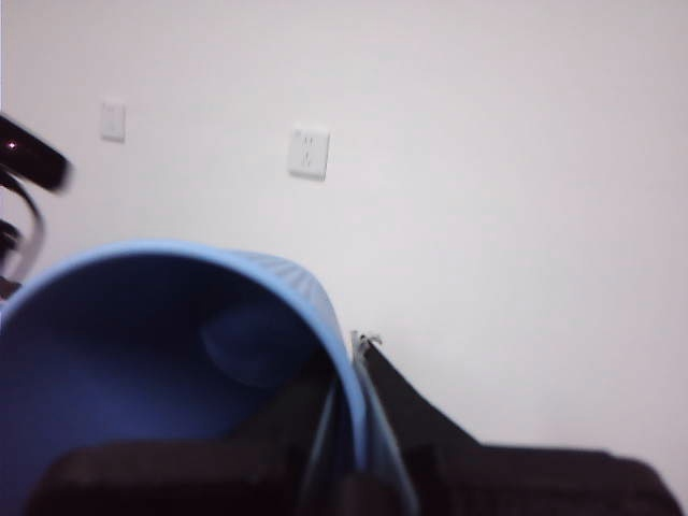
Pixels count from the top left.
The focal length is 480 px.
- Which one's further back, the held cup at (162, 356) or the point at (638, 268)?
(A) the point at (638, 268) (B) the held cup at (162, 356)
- (A) the point at (638, 268)
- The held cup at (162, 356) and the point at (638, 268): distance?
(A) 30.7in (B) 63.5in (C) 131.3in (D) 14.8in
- (A) 30.7in
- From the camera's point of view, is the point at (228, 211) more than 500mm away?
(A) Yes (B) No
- (A) Yes
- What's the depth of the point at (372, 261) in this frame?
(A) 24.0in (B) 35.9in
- (B) 35.9in
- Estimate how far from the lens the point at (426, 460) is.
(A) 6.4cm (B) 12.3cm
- (A) 6.4cm
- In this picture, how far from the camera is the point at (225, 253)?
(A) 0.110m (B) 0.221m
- (A) 0.110m
